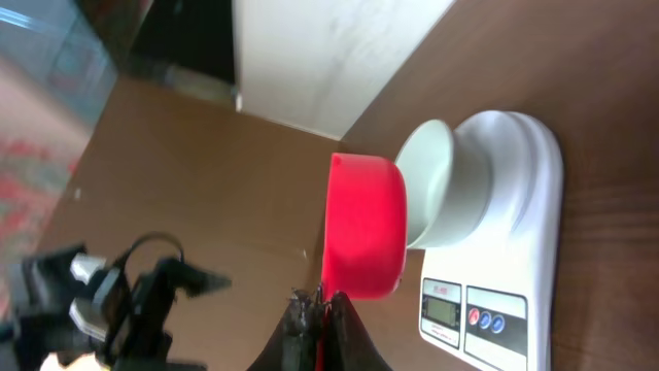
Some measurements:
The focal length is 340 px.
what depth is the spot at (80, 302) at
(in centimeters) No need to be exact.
29 centimeters
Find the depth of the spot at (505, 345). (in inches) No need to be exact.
9 inches
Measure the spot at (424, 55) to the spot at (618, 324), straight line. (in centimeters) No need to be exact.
52 centimeters
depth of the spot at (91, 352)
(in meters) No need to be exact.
0.35 meters
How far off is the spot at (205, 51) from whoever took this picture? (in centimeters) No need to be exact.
113 centimeters
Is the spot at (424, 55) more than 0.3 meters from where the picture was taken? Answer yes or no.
Yes
